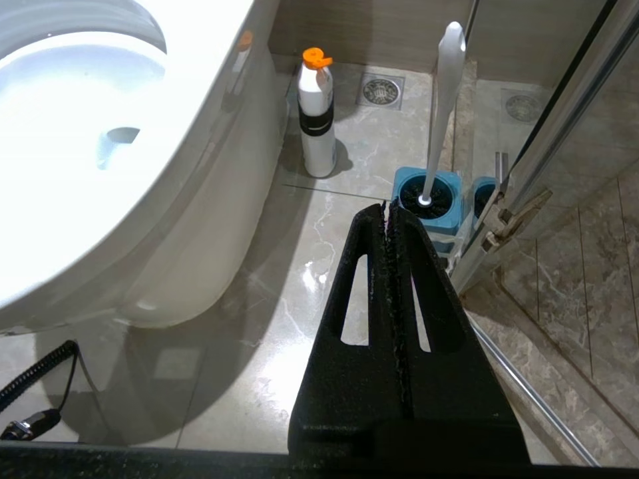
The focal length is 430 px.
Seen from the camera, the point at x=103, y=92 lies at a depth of 60.9 cm.
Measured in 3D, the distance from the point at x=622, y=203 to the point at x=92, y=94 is 89.8 cm.
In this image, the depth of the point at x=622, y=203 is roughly 75.3 cm.
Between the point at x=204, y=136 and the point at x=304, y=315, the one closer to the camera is the point at x=204, y=136.
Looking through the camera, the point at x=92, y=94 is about 60.6 cm away.
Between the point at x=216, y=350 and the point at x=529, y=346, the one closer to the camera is the point at x=529, y=346.
